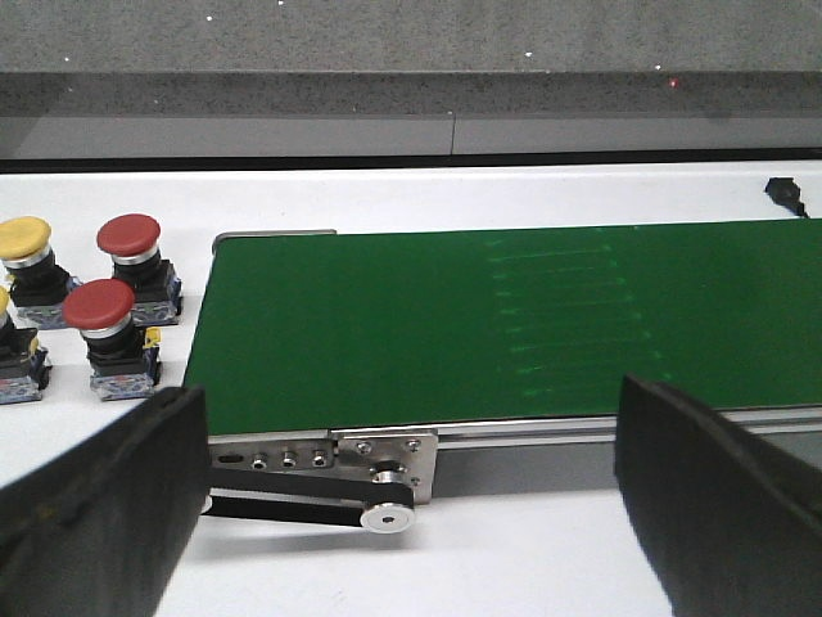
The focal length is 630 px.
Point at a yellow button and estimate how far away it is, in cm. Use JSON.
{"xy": [23, 237], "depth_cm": 39.5}
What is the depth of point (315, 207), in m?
0.545
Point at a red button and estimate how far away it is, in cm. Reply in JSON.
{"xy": [130, 234], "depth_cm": 39.8}
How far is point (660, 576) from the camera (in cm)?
9.5
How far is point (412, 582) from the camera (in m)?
0.320
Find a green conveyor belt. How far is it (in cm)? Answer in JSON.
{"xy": [387, 328], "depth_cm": 35.4}
